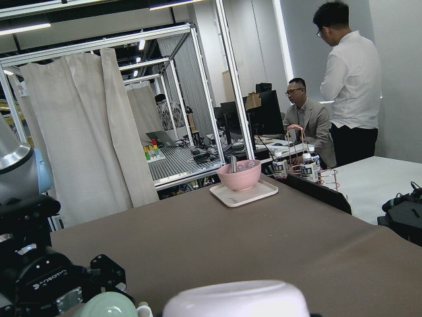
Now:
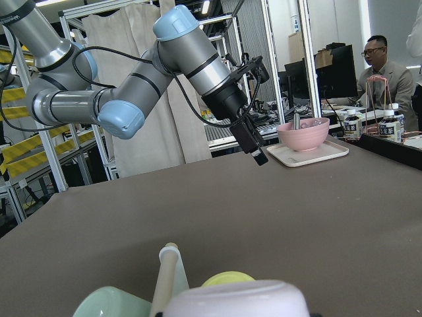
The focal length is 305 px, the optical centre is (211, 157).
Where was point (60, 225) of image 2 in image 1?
hidden
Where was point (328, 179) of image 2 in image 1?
[262, 218]
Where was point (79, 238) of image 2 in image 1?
hidden
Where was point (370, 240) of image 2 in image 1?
[295, 272]
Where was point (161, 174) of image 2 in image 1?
[111, 220]
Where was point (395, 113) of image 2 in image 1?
[312, 155]
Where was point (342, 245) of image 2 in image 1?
[274, 278]
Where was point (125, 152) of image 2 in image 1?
[69, 197]
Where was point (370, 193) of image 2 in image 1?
[295, 230]
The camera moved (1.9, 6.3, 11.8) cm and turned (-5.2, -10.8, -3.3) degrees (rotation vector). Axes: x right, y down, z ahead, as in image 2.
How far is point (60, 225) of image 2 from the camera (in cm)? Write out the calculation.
In image 1: hidden, so can't triangulate
Estimated depth: about 93.9 cm
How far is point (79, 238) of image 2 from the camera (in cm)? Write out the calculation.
In image 1: hidden, so can't triangulate
Estimated depth: about 81.0 cm
